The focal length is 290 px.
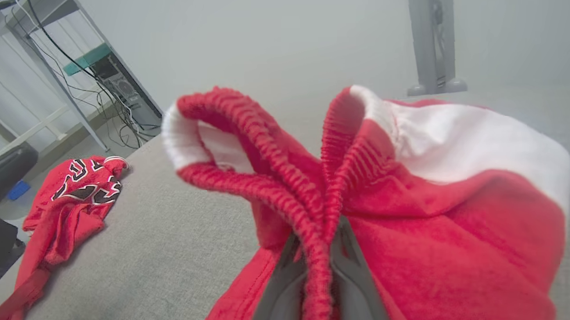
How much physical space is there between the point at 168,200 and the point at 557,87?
427 millimetres

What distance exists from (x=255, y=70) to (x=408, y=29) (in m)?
0.406

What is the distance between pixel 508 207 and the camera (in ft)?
0.369

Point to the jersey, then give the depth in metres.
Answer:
[63, 211], 0.380 metres

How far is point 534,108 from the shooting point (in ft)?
0.765

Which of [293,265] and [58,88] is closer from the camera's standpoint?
[293,265]

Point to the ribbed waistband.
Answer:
(318, 222)

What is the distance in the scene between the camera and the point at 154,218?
1.101 feet

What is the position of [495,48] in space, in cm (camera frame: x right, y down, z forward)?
(37.0, -19.9, 49.0)

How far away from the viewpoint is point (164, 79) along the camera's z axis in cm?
105.1

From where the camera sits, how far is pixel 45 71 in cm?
168.9

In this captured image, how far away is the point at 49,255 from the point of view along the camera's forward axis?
1.102 ft

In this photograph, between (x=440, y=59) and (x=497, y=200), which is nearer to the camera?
(x=497, y=200)

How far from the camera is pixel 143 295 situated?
0.246m

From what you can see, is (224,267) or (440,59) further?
(440,59)

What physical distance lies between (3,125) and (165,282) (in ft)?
9.276

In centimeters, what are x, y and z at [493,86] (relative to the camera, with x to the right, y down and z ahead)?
(39.7, -14.4, 52.5)

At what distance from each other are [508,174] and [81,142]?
295.3 centimetres

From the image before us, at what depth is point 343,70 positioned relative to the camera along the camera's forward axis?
0.669 metres
